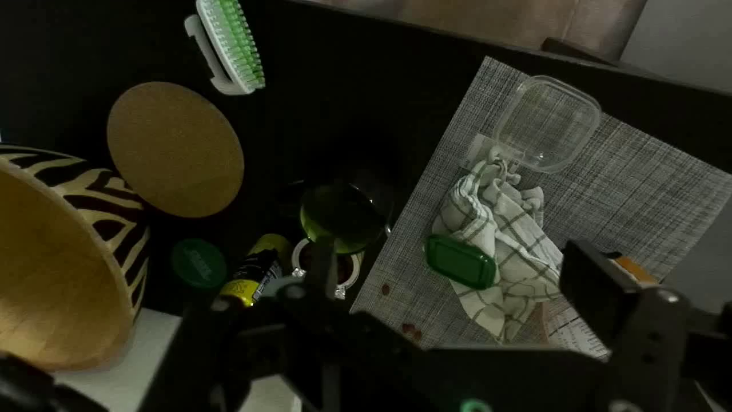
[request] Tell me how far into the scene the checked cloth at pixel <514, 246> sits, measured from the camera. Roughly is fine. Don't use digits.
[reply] forty-seven centimetres
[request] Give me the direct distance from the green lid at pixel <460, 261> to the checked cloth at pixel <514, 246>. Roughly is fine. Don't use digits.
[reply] six centimetres
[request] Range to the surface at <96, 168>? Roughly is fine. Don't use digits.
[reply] fifty-one centimetres
